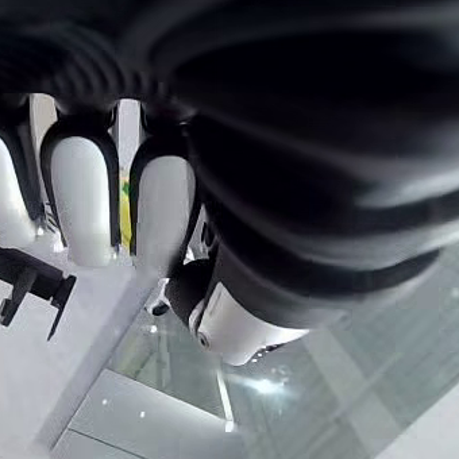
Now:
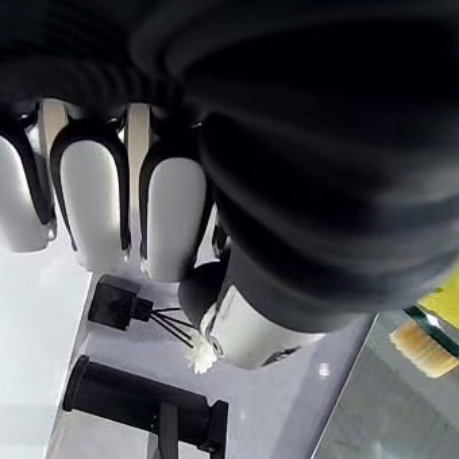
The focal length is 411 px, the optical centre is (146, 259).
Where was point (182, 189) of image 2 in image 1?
moved
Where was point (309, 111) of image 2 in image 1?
on the gripper
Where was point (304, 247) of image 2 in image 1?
on the gripper
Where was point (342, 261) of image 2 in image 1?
on the gripper
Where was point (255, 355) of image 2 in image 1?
on the gripper
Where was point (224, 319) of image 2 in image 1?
on the gripper
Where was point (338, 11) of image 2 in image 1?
on the gripper
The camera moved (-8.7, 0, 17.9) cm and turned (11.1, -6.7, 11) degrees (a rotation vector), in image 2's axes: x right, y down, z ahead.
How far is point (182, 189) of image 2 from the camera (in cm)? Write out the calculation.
Match in image 1: it moved, so can't triangulate
Depth by eye ≈ 9.4 cm
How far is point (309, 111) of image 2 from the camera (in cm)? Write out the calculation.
Match in image 1: it moves with the camera, so can't triangulate
Depth by eye ≈ 6.1 cm
